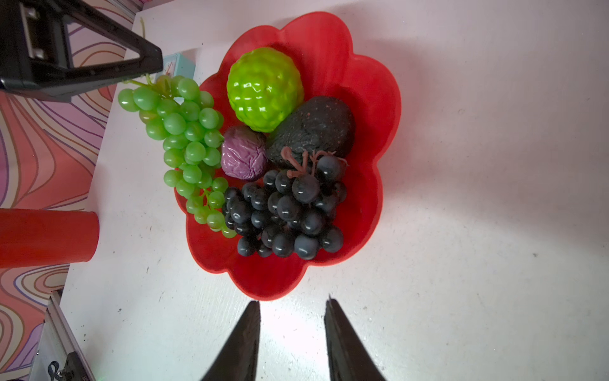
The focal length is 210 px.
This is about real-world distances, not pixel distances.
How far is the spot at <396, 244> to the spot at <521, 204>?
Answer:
0.088 metres
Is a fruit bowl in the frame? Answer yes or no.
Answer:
Yes
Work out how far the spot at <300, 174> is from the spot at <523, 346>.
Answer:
0.185 metres
